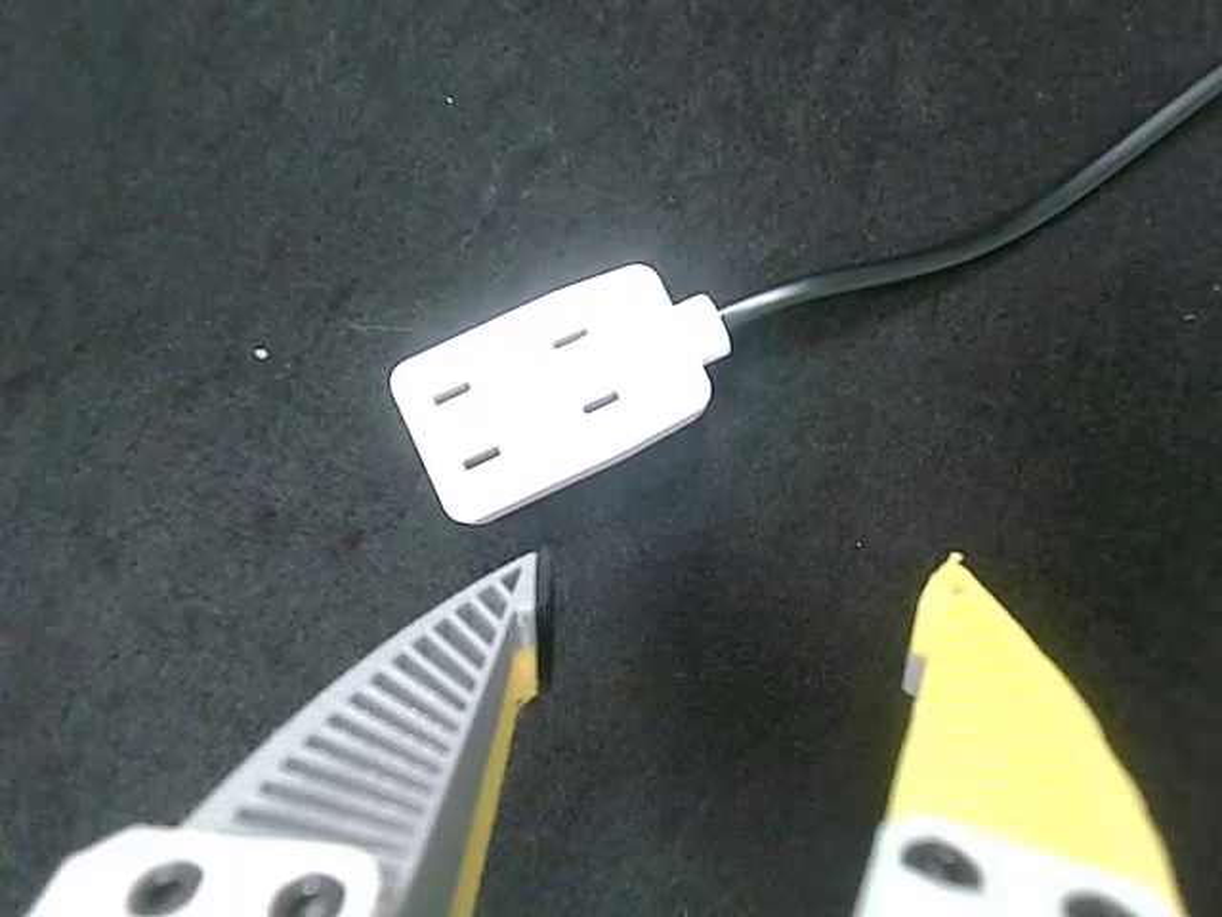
Input: How much is the width of the outlet?
Output: 3 centimetres.
Input: How long is the outlet at its longest point?
Output: 6 centimetres.
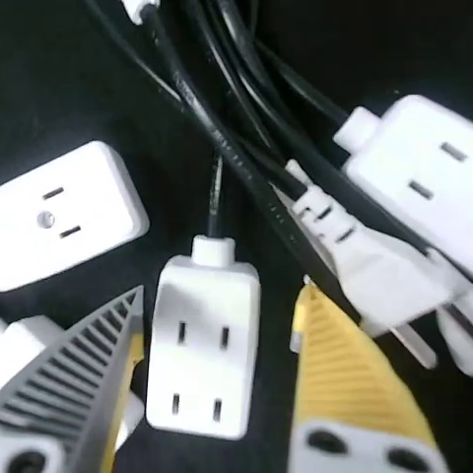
Input: How much is the width of one of the sockets?
Output: 3 centimetres.
Input: How long is one of the sockets at its longest point?
Output: 6 centimetres.
